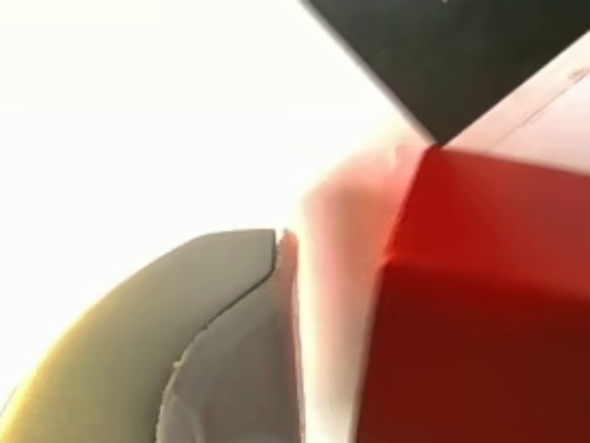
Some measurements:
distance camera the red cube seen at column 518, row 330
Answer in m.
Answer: about 0.115 m
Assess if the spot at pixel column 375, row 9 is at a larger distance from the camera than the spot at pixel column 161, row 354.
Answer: yes
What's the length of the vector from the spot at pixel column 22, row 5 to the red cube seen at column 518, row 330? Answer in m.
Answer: about 0.109 m
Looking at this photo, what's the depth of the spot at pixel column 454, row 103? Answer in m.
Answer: about 0.146 m
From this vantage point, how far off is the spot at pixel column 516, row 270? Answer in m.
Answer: about 0.116 m
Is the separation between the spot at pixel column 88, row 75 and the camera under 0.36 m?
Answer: yes
